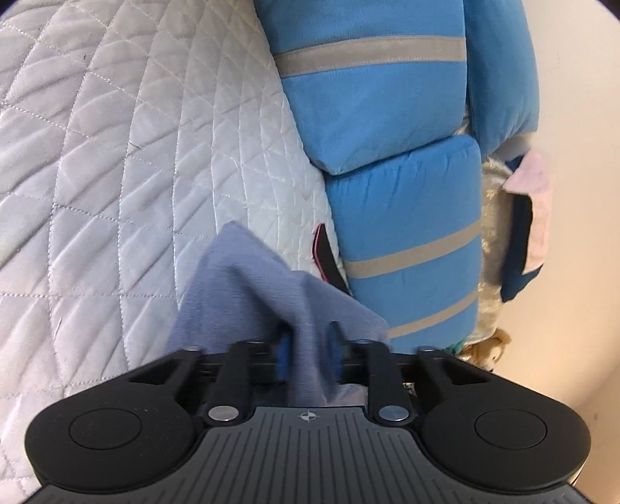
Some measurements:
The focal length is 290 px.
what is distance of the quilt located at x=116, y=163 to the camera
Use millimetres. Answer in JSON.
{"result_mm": 136}
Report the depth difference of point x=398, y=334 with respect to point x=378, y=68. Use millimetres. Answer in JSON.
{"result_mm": 349}
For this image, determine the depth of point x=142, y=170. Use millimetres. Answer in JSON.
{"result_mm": 155}
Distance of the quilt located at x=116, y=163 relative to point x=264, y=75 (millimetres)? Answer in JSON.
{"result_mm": 269}
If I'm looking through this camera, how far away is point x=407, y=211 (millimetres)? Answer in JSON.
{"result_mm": 501}
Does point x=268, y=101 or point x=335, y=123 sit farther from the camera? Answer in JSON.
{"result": "point x=335, y=123"}
